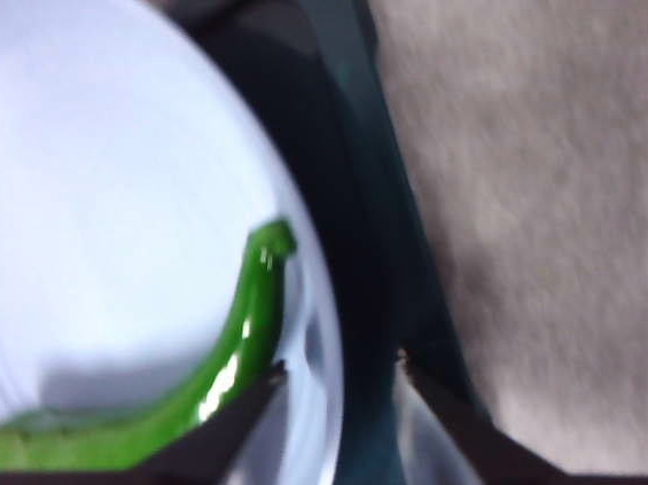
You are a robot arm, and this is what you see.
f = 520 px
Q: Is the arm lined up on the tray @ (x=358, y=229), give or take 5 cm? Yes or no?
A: yes
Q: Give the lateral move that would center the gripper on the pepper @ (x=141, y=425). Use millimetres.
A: left: 58 mm
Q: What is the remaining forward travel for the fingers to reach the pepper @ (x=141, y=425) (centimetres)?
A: approximately 1.7 cm
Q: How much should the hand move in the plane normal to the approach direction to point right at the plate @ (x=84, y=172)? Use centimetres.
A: left: 8.5 cm, then up: 4.2 cm
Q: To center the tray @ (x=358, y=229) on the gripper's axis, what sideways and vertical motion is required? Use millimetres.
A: right: 3 mm, then up: 34 mm
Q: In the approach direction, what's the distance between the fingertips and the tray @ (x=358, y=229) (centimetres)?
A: approximately 2.7 cm
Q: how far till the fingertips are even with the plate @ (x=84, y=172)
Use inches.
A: approximately 2.6 in
